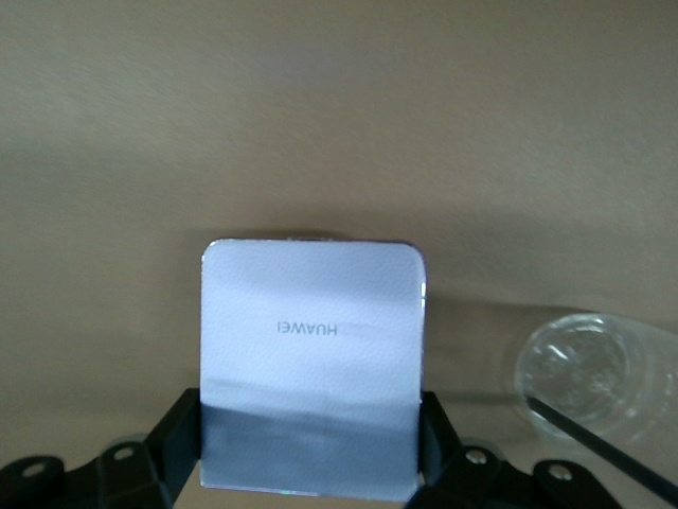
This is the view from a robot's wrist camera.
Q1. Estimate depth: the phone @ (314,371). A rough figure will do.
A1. The phone @ (314,371) has a depth from the camera of 5 in.

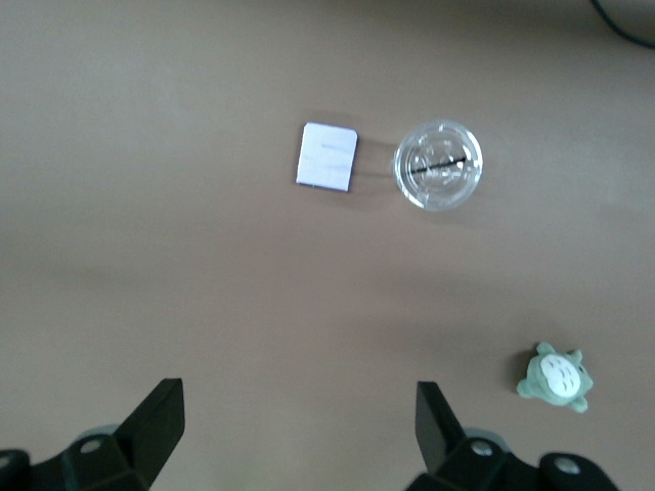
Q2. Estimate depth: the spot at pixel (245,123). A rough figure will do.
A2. The spot at pixel (245,123) has a depth from the camera of 22 in.

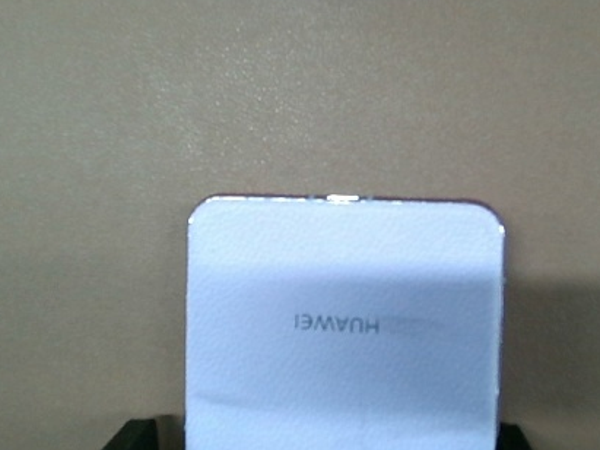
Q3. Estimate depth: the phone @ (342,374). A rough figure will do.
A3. The phone @ (342,374) has a depth from the camera of 5 in.

